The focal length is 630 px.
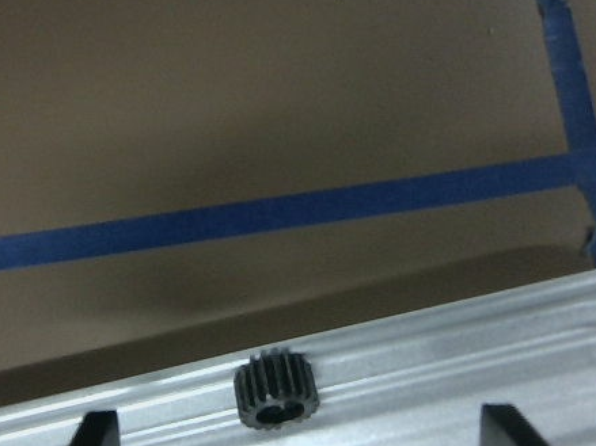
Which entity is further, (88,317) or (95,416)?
(88,317)

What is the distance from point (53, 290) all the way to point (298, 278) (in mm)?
73

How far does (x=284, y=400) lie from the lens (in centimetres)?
16.5

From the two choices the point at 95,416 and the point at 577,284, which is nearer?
the point at 95,416

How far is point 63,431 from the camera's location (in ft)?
0.585

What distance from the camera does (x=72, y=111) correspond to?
0.190 m

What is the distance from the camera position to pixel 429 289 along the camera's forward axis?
7.50 inches

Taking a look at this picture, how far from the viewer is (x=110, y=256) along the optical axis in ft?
0.611

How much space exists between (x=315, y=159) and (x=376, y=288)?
43 millimetres

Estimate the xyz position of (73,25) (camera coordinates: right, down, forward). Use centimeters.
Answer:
(-7.1, -6.3, 19.3)

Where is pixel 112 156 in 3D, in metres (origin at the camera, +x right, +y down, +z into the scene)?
(-0.057, -0.020, 0.189)

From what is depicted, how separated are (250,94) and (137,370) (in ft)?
0.295

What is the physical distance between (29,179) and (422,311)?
122 mm

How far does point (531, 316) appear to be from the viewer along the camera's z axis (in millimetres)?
187

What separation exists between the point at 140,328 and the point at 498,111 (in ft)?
0.414

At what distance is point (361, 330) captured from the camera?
0.176 metres

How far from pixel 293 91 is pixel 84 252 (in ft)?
0.264

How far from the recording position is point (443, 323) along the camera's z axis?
183 mm

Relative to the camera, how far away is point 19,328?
7.21 inches

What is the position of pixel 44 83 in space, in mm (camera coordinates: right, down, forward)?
(-79, -44, 190)
